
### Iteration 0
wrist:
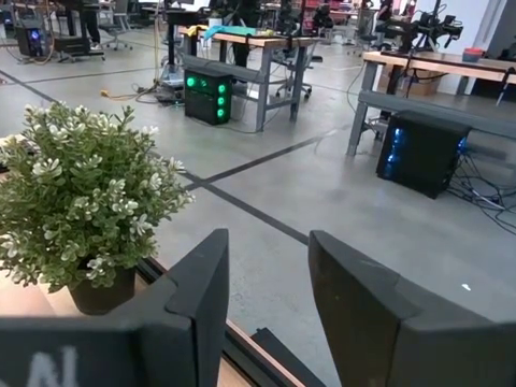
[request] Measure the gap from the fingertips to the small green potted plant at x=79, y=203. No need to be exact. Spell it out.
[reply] Eight inches

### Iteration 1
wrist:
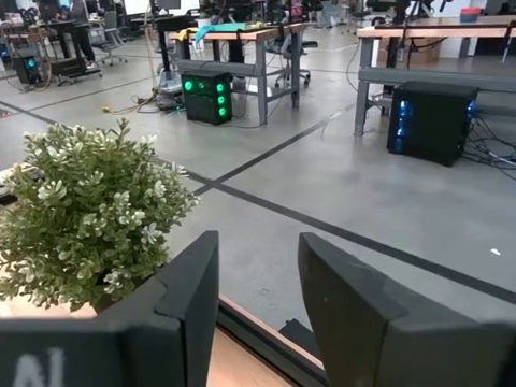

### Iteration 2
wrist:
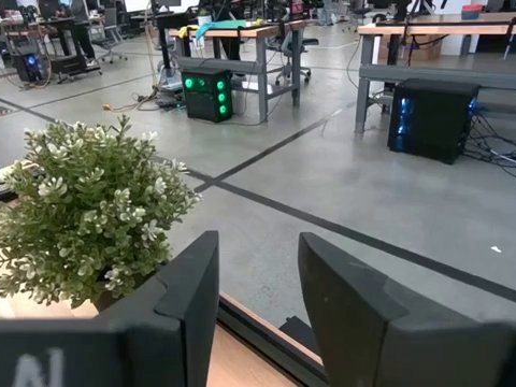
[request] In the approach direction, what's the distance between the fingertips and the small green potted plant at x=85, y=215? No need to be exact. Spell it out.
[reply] Six inches
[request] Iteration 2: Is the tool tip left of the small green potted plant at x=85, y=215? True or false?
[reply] False
